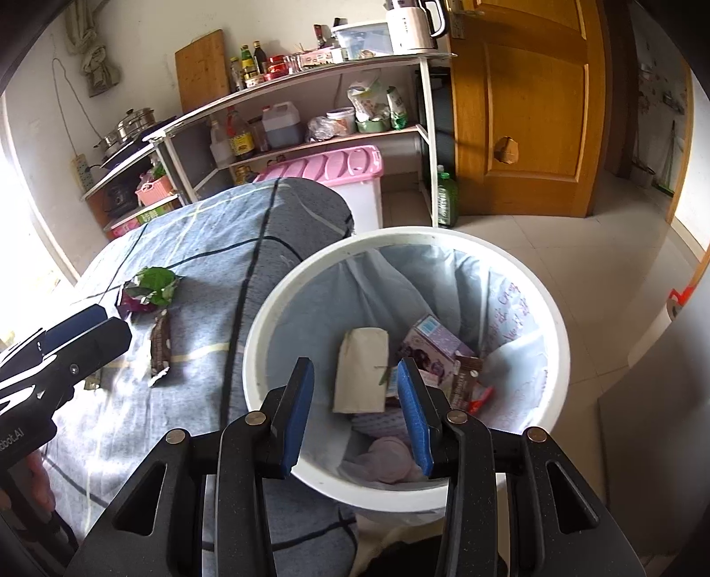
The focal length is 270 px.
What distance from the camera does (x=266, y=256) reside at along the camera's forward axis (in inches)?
11.34

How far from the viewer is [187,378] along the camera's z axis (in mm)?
187

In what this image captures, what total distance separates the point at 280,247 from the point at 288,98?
3.809ft

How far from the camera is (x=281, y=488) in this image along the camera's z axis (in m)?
0.160

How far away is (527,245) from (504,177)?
12.27 inches

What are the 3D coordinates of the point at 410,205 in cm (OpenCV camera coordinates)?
(27.6, -45.3, 125.4)

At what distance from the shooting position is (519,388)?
0.610 ft

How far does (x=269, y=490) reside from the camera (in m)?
0.148

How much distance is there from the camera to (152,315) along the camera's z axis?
25.1 cm

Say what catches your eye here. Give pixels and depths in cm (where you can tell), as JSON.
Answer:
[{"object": "brown wrapper", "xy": [464, 382], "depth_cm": 22.0}, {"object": "grey appliance", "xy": [657, 400]}]

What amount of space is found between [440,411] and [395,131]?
1.205 metres

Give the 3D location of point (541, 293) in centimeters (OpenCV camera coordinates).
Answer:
(14.8, -0.4, 17.8)

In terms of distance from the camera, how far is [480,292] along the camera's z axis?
25.2cm

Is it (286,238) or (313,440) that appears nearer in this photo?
(313,440)

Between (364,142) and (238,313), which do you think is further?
(364,142)

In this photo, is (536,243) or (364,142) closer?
(536,243)

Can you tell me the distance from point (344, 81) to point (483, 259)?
1252 millimetres

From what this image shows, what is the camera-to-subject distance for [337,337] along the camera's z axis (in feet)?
0.921
